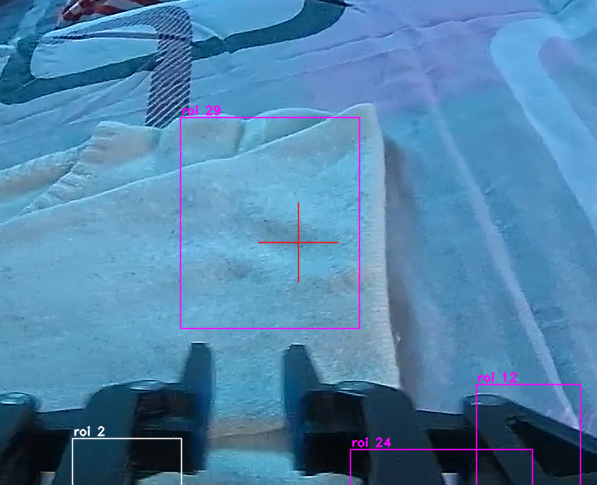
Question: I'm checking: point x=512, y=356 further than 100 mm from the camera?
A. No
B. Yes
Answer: B.

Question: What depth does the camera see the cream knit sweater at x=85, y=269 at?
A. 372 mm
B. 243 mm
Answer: B.

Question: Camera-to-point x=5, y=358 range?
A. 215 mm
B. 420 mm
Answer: A.

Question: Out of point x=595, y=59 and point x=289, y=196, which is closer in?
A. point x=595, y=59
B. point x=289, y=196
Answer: B.

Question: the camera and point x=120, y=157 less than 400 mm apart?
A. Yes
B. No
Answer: A.

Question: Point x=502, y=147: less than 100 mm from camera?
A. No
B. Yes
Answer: A.

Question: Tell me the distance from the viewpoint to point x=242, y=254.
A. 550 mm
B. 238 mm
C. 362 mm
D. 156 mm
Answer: B.

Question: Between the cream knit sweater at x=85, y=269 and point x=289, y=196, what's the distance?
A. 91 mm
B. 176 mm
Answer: A.

